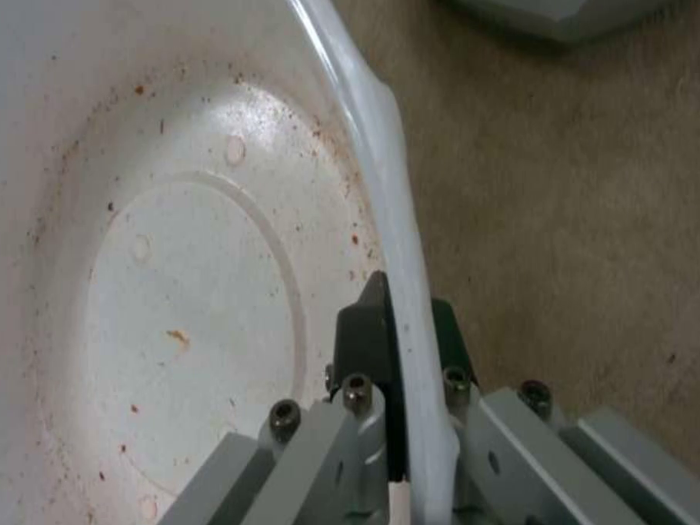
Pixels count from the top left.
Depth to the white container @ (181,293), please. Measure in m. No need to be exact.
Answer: around 0.19 meters
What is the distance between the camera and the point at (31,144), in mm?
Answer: around 185 millimeters
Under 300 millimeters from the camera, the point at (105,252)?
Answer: yes
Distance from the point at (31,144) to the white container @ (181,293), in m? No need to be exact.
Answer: around 0.09 meters
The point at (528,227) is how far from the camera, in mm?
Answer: around 622 millimeters
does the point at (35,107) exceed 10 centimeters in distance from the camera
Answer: yes
